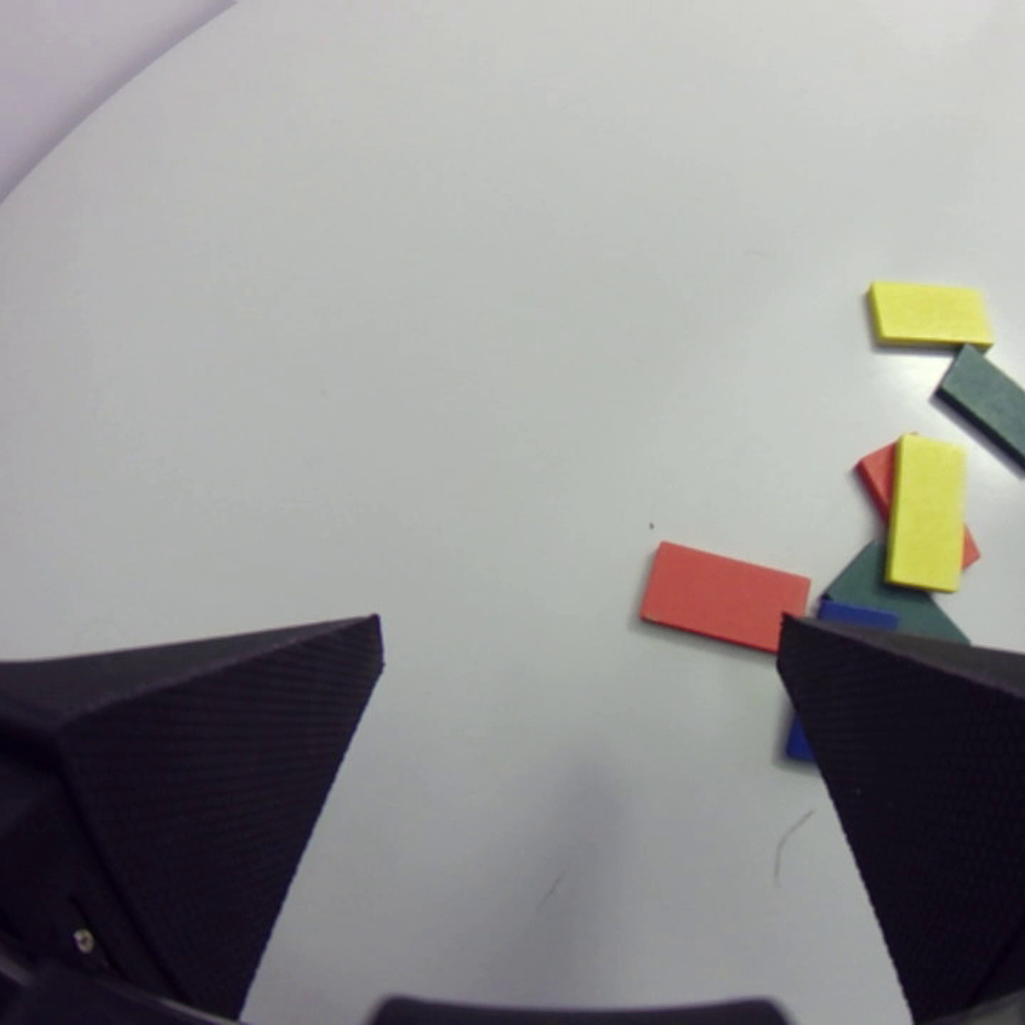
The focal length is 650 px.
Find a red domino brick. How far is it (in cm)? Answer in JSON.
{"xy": [713, 595], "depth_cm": 16.3}
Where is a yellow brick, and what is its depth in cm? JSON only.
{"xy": [928, 460], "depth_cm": 15.9}
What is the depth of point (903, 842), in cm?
6.5
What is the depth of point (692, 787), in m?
0.15
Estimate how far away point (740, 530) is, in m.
0.17
